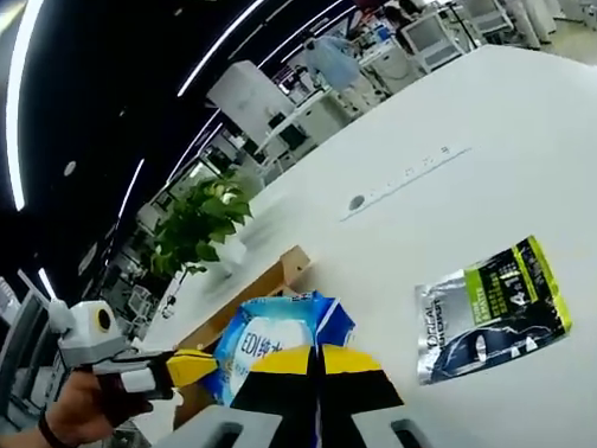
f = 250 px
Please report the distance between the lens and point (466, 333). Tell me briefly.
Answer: In camera coordinates, point (466, 333) has a depth of 0.6 feet.
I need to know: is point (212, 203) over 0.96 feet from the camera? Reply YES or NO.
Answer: YES
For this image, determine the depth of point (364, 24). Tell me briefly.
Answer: The distance from the camera to point (364, 24) is 14.4 feet.
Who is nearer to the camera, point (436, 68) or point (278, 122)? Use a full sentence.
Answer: When point (436, 68) and point (278, 122) are compared by distance to the camera, the closer is point (436, 68).
